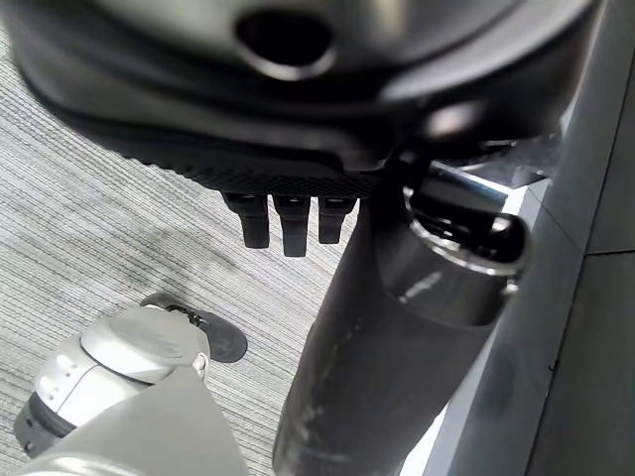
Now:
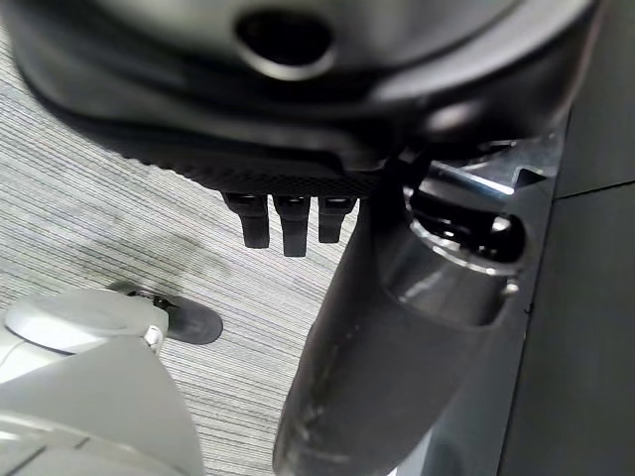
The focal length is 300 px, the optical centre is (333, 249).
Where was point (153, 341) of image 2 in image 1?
[199, 367]
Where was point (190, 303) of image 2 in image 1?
[220, 321]
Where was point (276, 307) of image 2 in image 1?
[299, 333]
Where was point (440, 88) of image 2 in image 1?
on the gripper
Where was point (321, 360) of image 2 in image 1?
on the gripper
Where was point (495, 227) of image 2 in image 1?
on the gripper
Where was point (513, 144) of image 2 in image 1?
on the gripper
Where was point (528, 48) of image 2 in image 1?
on the gripper
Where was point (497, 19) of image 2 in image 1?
on the gripper
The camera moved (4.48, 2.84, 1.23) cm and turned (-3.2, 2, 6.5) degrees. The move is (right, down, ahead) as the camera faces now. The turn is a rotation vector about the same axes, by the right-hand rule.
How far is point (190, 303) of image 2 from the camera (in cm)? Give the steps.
Same point in image 1: (220, 321)
Lens distortion: small
Without the rotation = (220, 321) rotated by (3.2, -2, -6.5) degrees = (217, 317)
Shift in x = 217 − 190 = 27 px
Pixels from centre = 217 − 333 = -116 px
Depth = (focal length × move right − pixels from centre × move ahead) ÷ shift = (300 × 4.48 − (-116) × 1.23) ÷ 27 = (1344 − (-142.68)) ÷ 27 = 1486.68 ÷ 27 = 55.1 cm
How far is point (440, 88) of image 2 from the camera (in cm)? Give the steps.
Same point in image 1: it moves with the camera, so can't triangulate
Depth ≈ 4.4 cm
